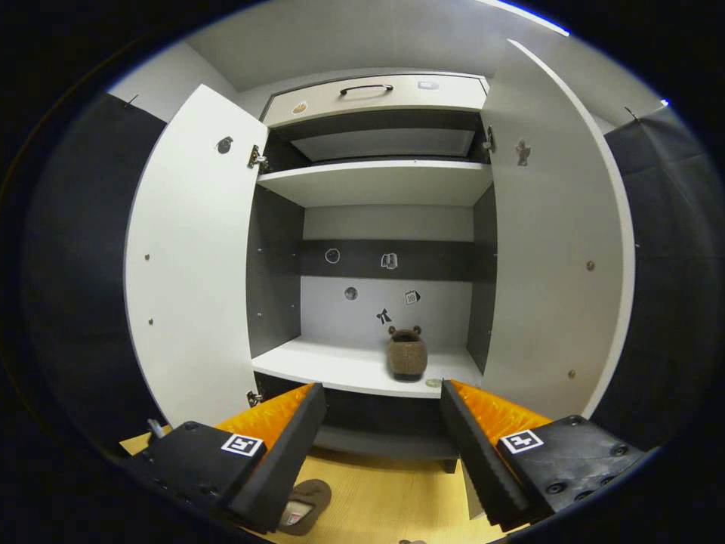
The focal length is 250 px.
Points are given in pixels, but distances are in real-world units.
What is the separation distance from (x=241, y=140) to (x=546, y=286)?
0.572 metres

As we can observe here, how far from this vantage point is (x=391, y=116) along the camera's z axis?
419mm

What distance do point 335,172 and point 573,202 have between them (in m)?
0.410

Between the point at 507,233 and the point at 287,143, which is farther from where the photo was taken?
the point at 287,143

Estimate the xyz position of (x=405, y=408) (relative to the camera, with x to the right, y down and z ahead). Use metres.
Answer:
(0.107, 0.410, 0.534)

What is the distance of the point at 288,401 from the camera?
0.381 feet

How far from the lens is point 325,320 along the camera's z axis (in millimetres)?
708

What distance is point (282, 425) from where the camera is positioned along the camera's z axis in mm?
90

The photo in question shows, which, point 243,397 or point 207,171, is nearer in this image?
point 207,171

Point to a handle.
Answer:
(366,90)

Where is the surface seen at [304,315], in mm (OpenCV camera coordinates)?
(-182, 153, 725)

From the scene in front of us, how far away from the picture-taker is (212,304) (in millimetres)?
361

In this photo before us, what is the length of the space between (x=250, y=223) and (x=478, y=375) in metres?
0.601

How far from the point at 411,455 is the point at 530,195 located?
0.553 meters

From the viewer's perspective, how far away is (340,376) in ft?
1.434

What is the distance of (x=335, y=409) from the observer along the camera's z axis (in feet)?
1.738

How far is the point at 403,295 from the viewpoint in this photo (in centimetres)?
65.5

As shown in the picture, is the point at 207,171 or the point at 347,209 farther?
the point at 347,209
